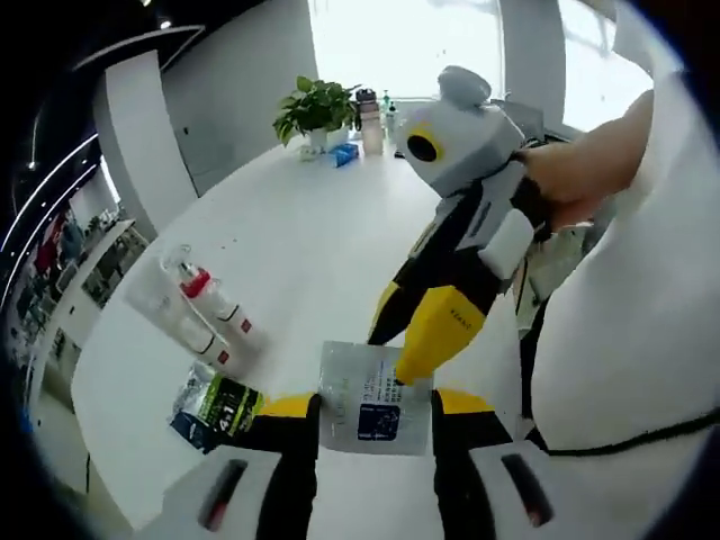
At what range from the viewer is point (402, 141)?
0.140 meters

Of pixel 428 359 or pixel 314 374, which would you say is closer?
pixel 428 359

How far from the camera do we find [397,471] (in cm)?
18.4

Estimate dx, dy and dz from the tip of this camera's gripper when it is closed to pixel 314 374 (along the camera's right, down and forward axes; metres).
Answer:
(-0.066, 0.058, 0.147)

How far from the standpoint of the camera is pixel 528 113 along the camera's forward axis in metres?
1.062

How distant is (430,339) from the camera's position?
9.3cm

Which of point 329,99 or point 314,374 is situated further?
point 329,99

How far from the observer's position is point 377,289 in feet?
1.152

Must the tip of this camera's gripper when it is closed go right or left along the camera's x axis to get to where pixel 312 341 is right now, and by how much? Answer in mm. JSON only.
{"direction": "left", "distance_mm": 75}

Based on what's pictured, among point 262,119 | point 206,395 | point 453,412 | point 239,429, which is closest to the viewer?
point 453,412

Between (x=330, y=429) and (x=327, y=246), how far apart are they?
1.188ft

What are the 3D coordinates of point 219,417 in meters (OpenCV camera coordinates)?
(-0.195, 0.172, 0.226)

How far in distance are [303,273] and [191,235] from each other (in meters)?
0.512

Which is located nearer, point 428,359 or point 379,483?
point 428,359

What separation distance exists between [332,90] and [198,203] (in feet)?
2.426

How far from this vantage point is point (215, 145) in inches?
82.68

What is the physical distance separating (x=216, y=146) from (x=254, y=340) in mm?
3086

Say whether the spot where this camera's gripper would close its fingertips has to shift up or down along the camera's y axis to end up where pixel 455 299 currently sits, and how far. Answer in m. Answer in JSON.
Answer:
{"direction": "up", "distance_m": 0.045}

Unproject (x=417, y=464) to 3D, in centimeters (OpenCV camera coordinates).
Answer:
(4.8, 18.1, 18.7)

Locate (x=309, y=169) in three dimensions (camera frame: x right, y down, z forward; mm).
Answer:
(-220, -419, 771)

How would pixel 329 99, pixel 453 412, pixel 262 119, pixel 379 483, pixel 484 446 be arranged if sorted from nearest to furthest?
pixel 484 446, pixel 453 412, pixel 379 483, pixel 329 99, pixel 262 119

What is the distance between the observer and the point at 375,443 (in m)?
0.108

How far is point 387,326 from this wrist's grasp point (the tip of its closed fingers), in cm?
4.1

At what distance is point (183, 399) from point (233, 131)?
9.576 ft

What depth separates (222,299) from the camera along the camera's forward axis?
0.790 feet

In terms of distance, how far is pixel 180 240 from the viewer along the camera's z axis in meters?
0.587

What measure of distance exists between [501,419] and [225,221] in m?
0.776
